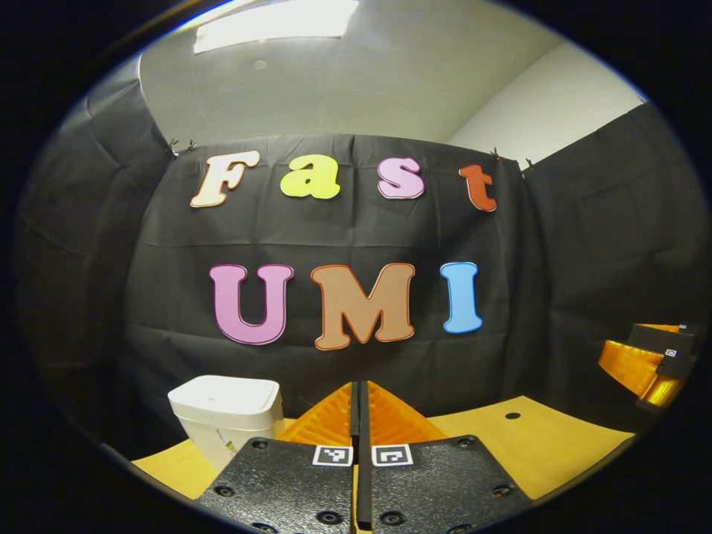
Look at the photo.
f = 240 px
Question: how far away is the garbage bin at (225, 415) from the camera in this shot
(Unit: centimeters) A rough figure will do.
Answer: 24 centimeters.

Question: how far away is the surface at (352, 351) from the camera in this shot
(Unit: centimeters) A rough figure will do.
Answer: 69 centimeters.

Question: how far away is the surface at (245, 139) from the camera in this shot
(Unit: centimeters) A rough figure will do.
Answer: 85 centimeters.

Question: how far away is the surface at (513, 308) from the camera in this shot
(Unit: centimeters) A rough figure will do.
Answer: 69 centimeters.

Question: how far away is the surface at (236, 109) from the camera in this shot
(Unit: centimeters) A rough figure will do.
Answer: 144 centimeters.

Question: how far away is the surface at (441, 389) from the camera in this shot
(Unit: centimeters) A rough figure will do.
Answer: 67 centimeters.

